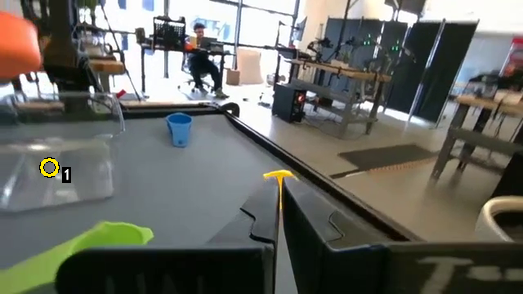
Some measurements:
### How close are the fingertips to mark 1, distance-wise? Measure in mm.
370

